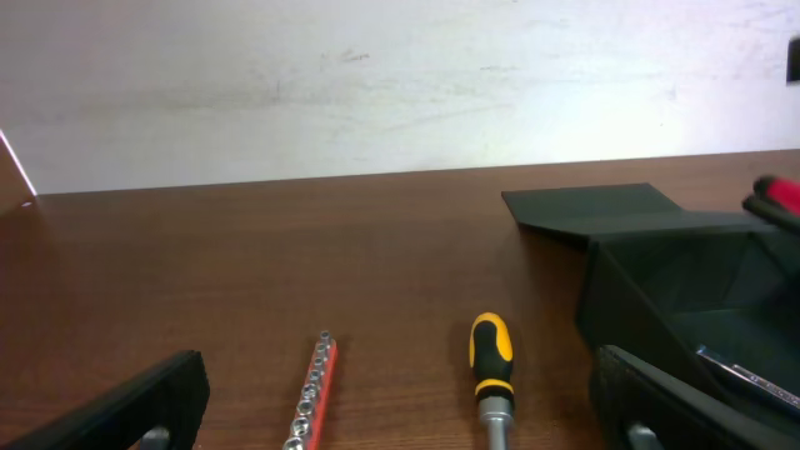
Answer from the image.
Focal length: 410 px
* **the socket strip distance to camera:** 10.2 in
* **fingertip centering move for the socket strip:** left by 2.2 in / down by 5.7 in
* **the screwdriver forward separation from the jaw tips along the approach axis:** 6.0 in
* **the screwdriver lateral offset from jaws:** right by 2.5 in
